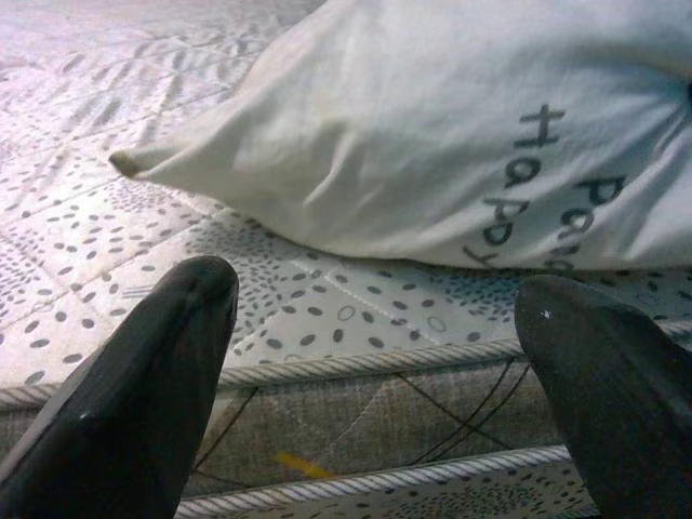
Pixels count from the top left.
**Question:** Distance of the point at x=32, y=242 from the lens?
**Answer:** 28.3 centimeters from the camera.

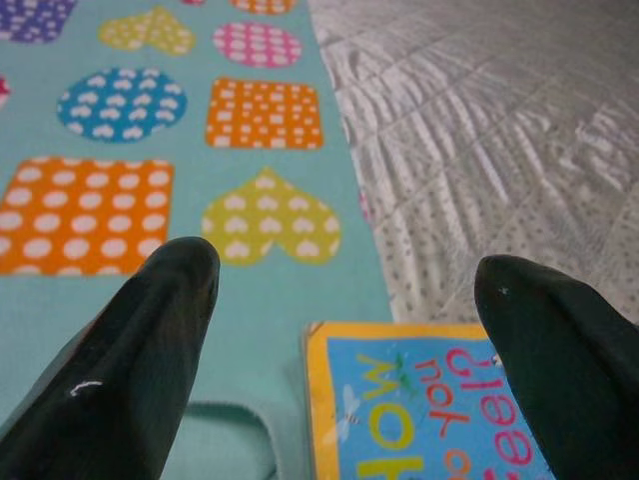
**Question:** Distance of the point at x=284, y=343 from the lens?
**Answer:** 29.6 centimeters from the camera.

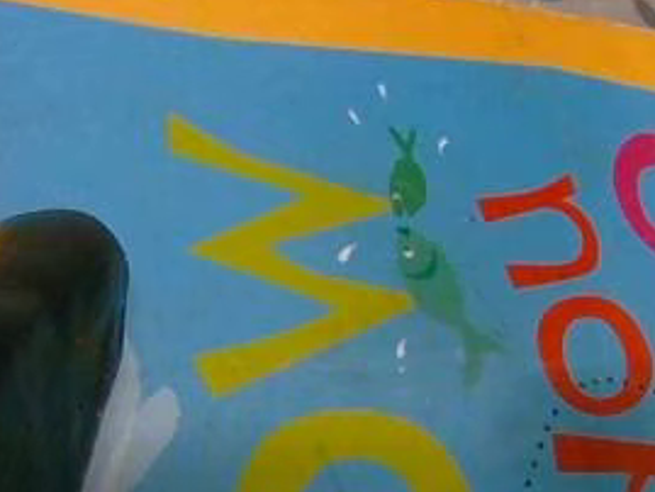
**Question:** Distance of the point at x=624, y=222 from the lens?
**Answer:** 14.3 centimeters from the camera.

